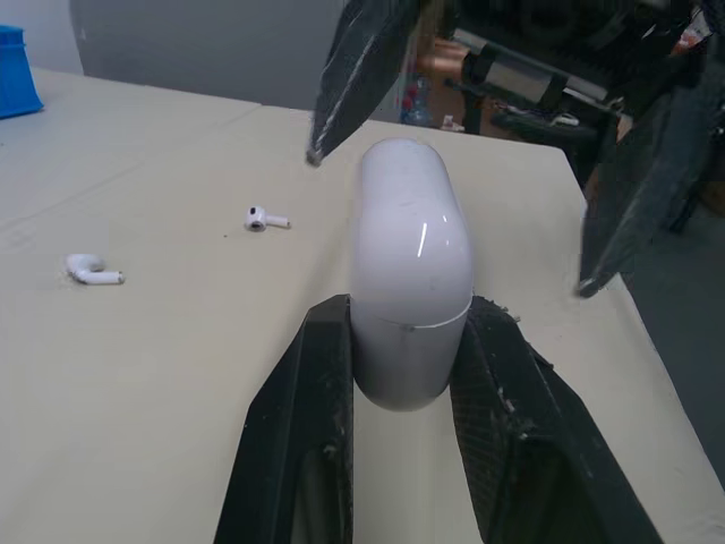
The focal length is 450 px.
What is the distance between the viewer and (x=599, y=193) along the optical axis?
105 millimetres

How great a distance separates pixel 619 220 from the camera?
9.0 cm

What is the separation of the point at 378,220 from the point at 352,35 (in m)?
0.049

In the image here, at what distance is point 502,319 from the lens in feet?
0.249

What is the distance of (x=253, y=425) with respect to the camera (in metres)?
0.062

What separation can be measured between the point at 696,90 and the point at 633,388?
0.498 feet

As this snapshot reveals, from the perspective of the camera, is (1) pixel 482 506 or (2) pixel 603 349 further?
(2) pixel 603 349

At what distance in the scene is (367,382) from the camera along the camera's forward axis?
3.13 inches

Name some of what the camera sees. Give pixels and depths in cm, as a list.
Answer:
- earbud case [408, 261]: 6.8 cm

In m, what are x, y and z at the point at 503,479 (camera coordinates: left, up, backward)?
(-0.020, -0.029, -0.062)

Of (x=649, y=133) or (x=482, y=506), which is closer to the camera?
(x=482, y=506)

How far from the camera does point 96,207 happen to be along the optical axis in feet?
0.989

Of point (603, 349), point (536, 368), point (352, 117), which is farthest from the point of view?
point (603, 349)

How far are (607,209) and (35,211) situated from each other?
1.095 ft

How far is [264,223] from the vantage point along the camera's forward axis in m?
0.288

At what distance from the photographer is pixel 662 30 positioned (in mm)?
112

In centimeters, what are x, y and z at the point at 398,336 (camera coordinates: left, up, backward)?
(-0.6, -1.0, -7.1)

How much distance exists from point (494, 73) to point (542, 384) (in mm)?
98
